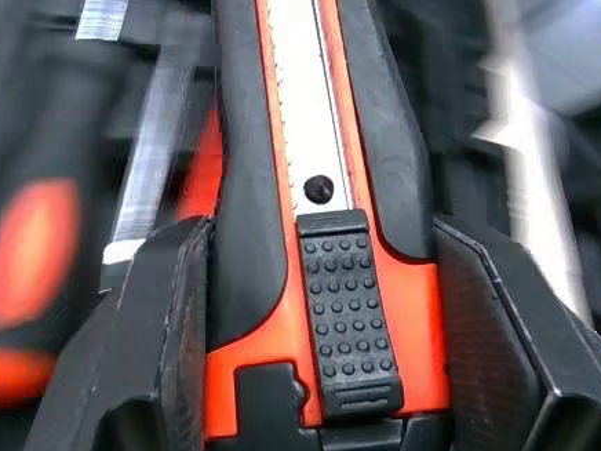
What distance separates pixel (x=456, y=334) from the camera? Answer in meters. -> 0.074
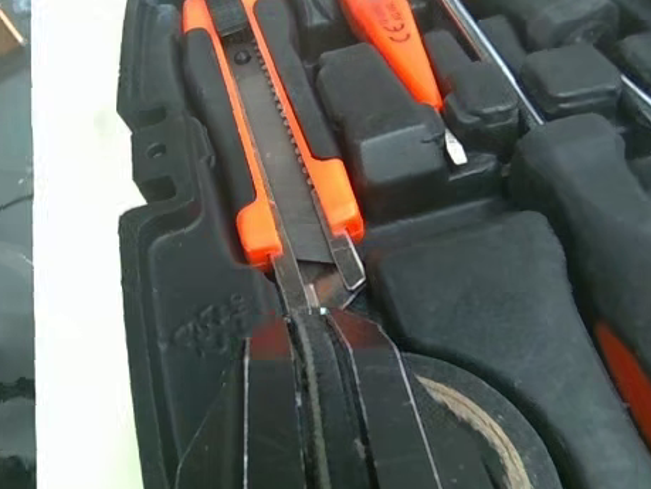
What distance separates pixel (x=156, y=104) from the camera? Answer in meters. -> 0.144
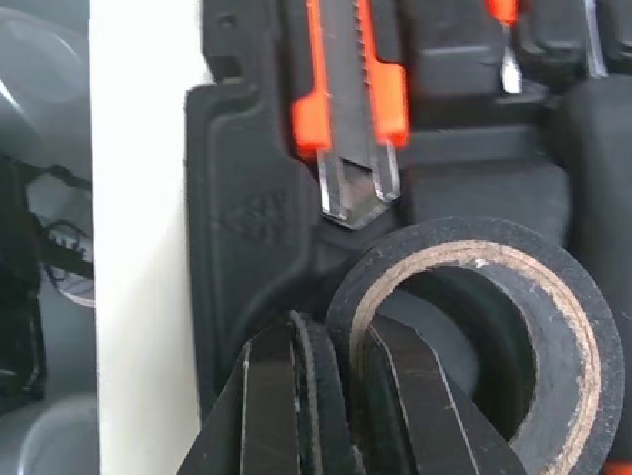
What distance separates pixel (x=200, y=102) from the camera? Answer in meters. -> 0.132
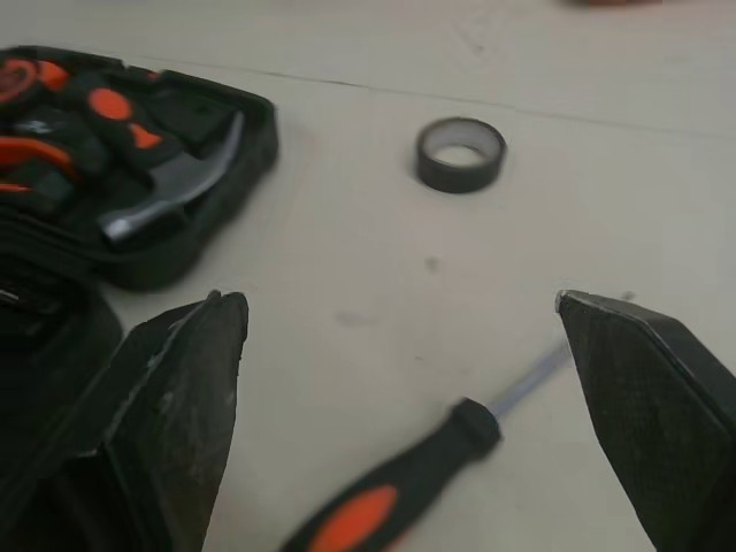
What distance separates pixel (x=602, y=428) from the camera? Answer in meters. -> 0.082
